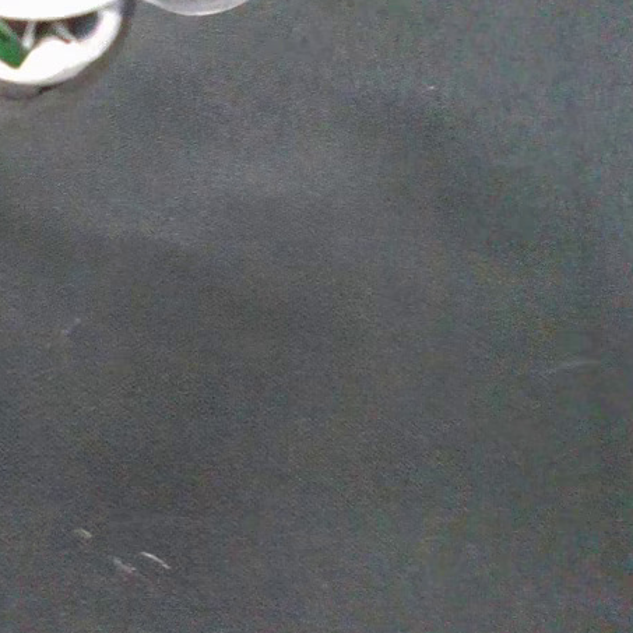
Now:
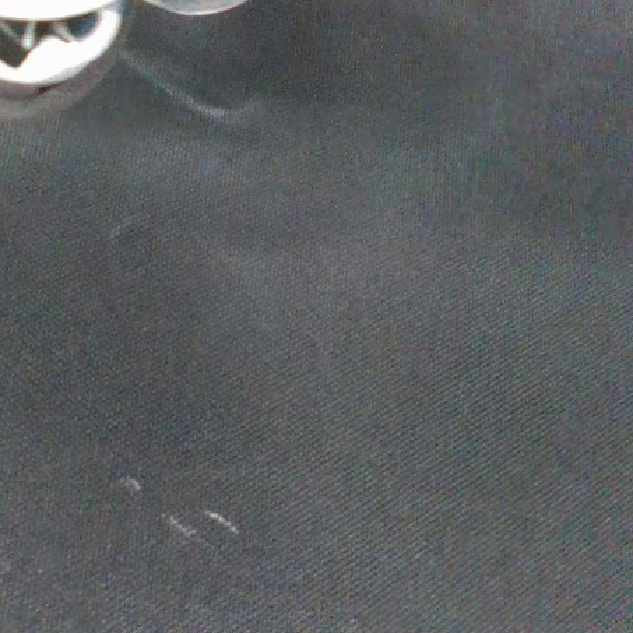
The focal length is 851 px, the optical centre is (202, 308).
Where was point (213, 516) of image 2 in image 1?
[149, 556]
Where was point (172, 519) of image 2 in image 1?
[116, 559]
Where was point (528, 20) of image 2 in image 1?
[400, 138]
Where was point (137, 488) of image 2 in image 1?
[88, 536]
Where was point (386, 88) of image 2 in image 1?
[283, 202]
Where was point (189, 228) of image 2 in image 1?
[126, 324]
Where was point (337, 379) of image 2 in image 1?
[247, 440]
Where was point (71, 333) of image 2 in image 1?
[33, 414]
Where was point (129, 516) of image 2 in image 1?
[81, 559]
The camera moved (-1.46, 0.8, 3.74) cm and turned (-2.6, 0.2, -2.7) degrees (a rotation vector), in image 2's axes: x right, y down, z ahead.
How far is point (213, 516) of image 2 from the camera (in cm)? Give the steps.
Match in image 1: (149, 556)
Lens distortion: small
With the camera's turn undone = (149, 556) rotated by (2.6, -0.2, 2.7) degrees = (136, 512)
Disparity in x = 136 − 213 = -77 px
Pixels from centre = 136 − 202 = -66 px
Depth = (focal length × move right − pixels from centre × move ahead) ÷ disparity = (851 × (-1.46) − (-66) × 3.74) ÷ (-77) = (-1242.46 − (-246.84)) ÷ (-77) = -995.62 ÷ (-77) = 12.9 cm
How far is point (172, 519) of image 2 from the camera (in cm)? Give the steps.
Match in image 1: (116, 559)
Lens distortion: small
With the camera's turn undone = (116, 559) rotated by (2.6, -0.2, 2.7) degrees = (103, 513)
Disparity in x = 103 − 172 = -69 px
Pixels from centre = 103 − 202 = -99 px
Depth = (focal length × move right − pixels from centre × move ahead) ÷ disparity = (851 × (-1.46) − (-99) × 3.74) ÷ (-69) = (-1242.46 − (-370.26)) ÷ (-69) = -872.2 ÷ (-69) = 12.6 cm
